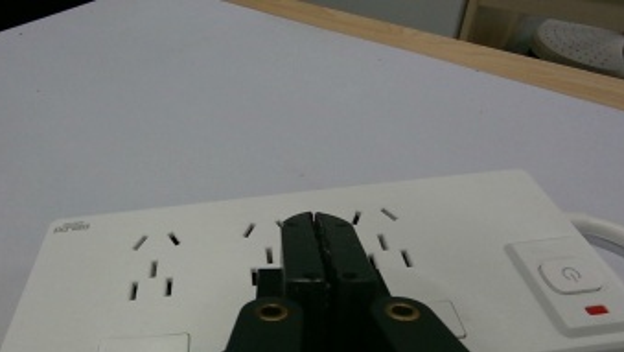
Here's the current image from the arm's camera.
Q: Drawing a vertical line through the power strip, how many of the power button at pixel column 571, row 275 and the power strip lie strictly to its right in the picture: none or one?
a: one b: none
A: a: one
Q: Would the power strip have to move rightward in the picture to reach its centre?
a: yes b: no
A: a: yes
